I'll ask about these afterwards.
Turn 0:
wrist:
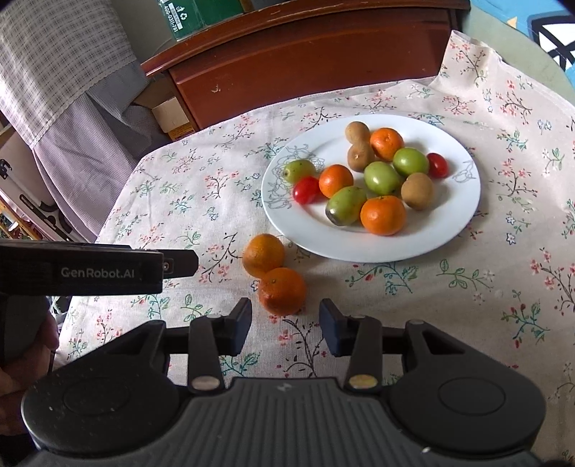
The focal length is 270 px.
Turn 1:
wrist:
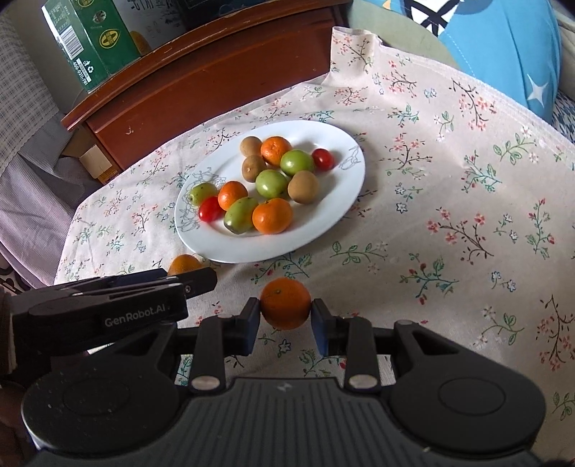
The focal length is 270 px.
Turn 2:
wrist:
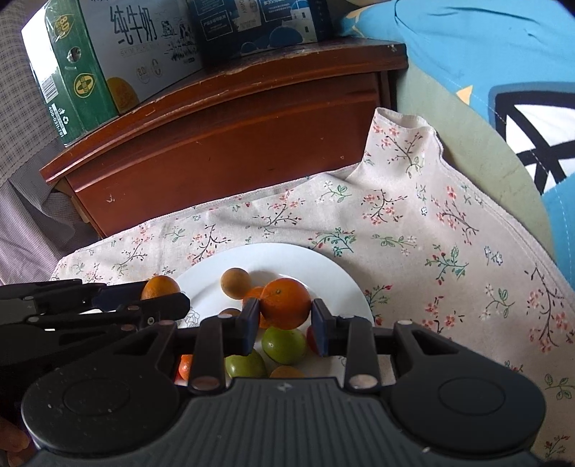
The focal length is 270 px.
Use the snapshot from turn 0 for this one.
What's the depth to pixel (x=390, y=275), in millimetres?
Its depth is about 176 mm.

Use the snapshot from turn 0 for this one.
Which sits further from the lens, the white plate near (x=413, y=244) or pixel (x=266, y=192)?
Probably pixel (x=266, y=192).

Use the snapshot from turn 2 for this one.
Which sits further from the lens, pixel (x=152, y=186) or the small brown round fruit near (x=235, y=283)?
Farther: pixel (x=152, y=186)

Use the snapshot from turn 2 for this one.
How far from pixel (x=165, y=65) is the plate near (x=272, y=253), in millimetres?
~331 mm

